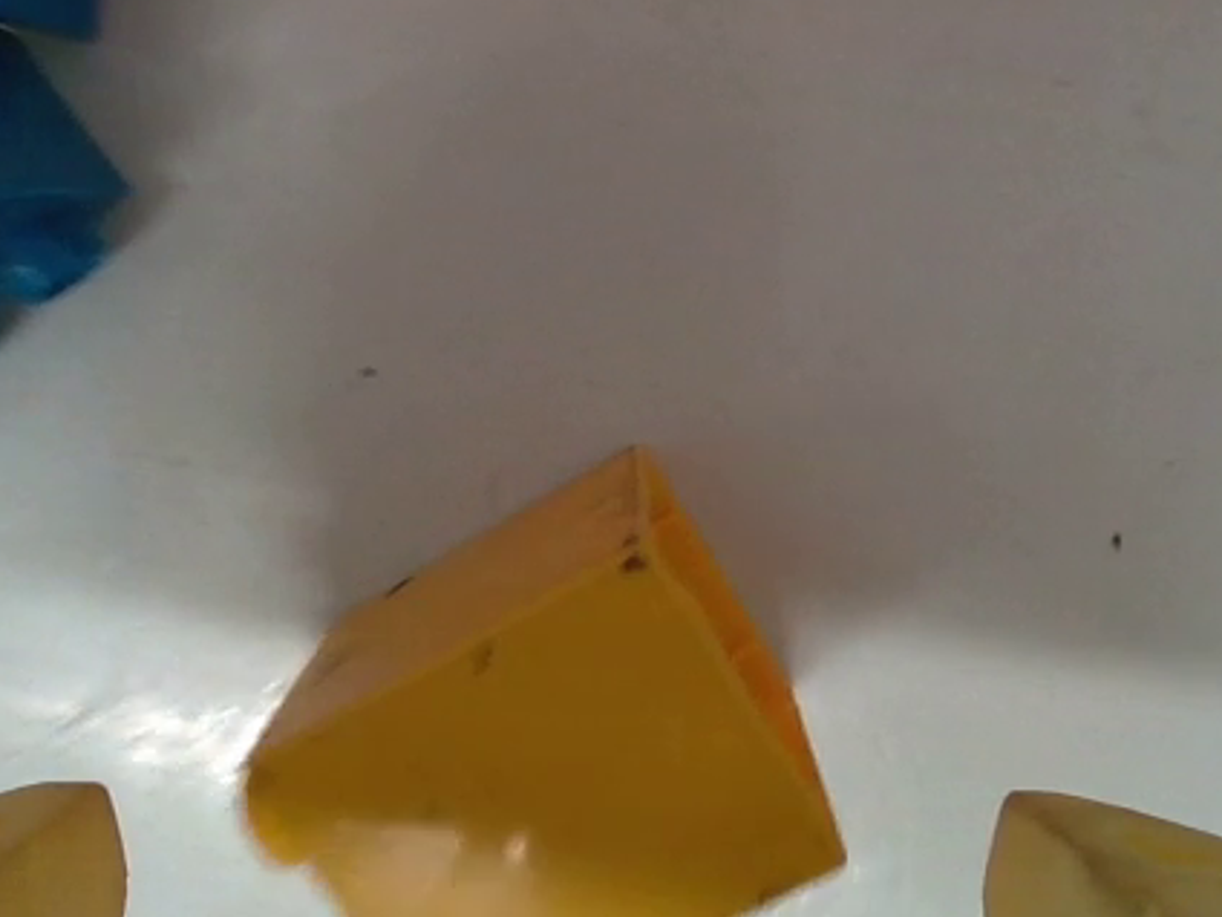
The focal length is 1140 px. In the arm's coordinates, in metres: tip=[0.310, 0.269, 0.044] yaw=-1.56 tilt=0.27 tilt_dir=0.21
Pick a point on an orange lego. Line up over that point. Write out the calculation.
Orange lego: pixel (543, 756)
Going straight down, the gripper lands at: (558, 843)
Gap right in the picture ≈ -0.001 m
Gap up in the picture ≈ 0.009 m
Picture right, in the arm's axes = (cos(yaw), sin(yaw)) = (cos(-1.56), sin(-1.56)) = (0.011, -1.000)
Picture up, in the arm's axes = (-sin(yaw), cos(yaw)) = (1.000, 0.011)
Move = gap right × picture right + gap up × picture up = -0.001 × (0.011, -1.000) + 0.009 × (1.000, 0.011) = (0.009, 0.001) m
Target = tip + move = (0.310, 0.269) + (0.009, 0.001) = (0.319, 0.270) m
Length of the move = √(0.009² + 0.001²) = 0.009 m
Lined up before moving (within 0.02 m)? 0.009 < 0.02, so yes
